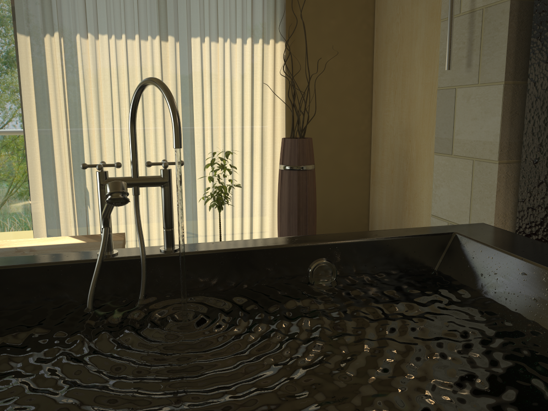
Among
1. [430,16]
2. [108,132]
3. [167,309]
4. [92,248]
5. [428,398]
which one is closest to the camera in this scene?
[428,398]

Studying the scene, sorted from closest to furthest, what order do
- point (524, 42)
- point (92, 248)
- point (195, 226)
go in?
point (524, 42), point (92, 248), point (195, 226)

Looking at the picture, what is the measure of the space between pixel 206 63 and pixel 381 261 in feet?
7.68

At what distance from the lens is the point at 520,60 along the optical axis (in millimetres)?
1886

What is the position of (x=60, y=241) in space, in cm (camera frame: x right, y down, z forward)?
(-124, 21, 284)

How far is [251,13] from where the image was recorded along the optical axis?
3376 millimetres

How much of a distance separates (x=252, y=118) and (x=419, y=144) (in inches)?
46.2

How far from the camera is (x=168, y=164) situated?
1315 millimetres

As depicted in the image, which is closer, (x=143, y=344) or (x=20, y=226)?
(x=143, y=344)

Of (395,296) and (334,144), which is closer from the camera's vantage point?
(395,296)

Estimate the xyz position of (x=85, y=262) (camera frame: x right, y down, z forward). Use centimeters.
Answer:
(-49, 15, 127)

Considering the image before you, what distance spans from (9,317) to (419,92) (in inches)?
104

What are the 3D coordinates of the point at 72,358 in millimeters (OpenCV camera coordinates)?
(-407, 311, 995)

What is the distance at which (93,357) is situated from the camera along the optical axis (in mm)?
990

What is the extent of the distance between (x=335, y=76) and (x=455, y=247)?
2.40m

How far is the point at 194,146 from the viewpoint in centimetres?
342

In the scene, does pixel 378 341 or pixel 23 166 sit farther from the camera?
pixel 23 166

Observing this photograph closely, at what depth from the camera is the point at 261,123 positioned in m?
3.53

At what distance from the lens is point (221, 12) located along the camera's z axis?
332 centimetres

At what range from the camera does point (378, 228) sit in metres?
3.76

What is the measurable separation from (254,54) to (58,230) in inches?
70.8

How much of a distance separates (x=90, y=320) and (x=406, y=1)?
288 cm

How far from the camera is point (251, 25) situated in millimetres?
3391
